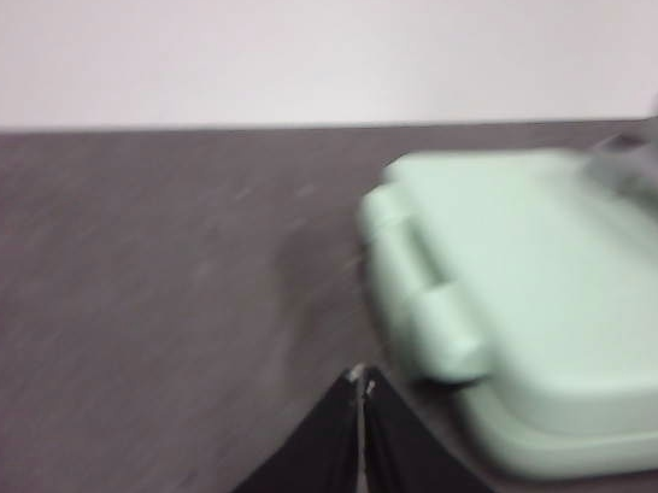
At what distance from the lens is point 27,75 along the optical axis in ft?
2.11

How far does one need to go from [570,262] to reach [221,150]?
453 mm

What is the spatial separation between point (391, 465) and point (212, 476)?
0.23 meters

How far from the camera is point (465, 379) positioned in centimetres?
25.1

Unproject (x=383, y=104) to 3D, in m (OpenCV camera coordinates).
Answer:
(0.073, -0.189, 0.726)

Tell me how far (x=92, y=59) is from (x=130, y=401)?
1.536 ft

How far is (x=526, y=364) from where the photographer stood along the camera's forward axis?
22.7 centimetres

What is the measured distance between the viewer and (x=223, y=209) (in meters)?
0.52

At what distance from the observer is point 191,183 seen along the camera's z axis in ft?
1.86

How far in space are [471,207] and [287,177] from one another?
0.918 ft

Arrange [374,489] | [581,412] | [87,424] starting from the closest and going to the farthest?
[374,489] < [581,412] < [87,424]

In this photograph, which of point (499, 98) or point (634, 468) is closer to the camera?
point (634, 468)

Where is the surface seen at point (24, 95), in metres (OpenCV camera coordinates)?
(-0.347, -0.173, 0.654)

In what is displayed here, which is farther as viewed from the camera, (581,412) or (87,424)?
(87,424)

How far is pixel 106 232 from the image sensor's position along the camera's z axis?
48.2cm

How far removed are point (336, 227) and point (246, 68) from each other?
0.29 meters

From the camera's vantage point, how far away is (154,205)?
20.69 inches

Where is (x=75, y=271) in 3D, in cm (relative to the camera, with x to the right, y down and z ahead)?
(-19.3, 1.9, 43.2)

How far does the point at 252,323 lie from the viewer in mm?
381

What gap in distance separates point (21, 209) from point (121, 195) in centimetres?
8.4

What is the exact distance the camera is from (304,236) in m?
0.48

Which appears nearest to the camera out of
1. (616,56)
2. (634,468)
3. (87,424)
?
(634,468)

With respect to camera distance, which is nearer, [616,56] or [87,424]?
[87,424]
